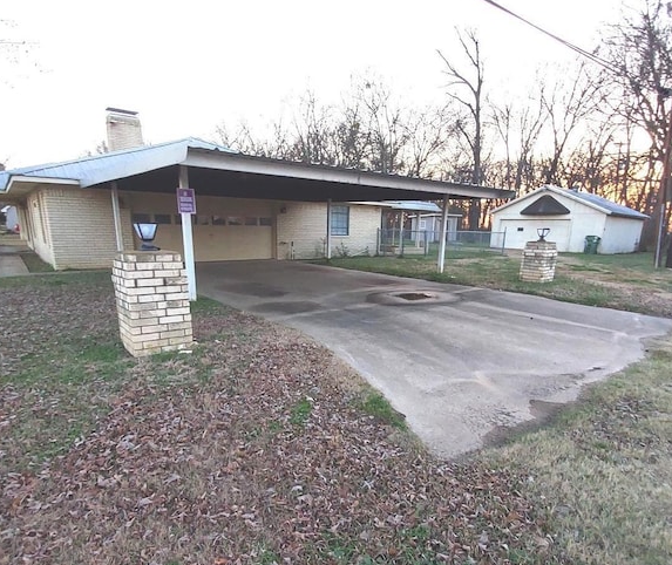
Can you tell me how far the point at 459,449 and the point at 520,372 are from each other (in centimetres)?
190

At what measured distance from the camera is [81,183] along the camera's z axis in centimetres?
929

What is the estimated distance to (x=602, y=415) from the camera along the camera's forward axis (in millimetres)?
3192

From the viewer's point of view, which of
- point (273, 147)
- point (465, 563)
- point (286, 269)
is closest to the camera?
point (465, 563)

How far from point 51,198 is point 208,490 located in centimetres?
1159

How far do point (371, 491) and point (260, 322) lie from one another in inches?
148

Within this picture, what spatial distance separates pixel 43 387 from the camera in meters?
3.25

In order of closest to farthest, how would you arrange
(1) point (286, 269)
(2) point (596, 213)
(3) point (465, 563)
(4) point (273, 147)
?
(3) point (465, 563) < (1) point (286, 269) < (2) point (596, 213) < (4) point (273, 147)

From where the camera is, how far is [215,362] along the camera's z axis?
390 cm

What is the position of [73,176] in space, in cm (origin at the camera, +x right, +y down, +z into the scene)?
(-720, -293, 990)

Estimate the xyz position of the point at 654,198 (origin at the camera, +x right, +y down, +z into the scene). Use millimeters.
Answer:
(22760, -6012, 25319)

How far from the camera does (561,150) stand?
2708 cm

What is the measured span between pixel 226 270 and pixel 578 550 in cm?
1121

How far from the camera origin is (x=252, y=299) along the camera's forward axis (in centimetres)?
762

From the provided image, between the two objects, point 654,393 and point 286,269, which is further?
point 286,269

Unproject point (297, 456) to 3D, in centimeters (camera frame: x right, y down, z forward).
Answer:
(-26, 118, 251)

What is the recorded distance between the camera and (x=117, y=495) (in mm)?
2100

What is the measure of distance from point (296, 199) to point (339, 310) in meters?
8.11

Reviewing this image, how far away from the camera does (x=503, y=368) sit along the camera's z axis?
4258mm

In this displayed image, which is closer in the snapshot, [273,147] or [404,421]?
[404,421]

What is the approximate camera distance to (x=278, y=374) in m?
3.75

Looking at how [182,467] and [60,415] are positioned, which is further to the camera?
[60,415]

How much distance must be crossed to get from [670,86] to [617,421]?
58.6ft
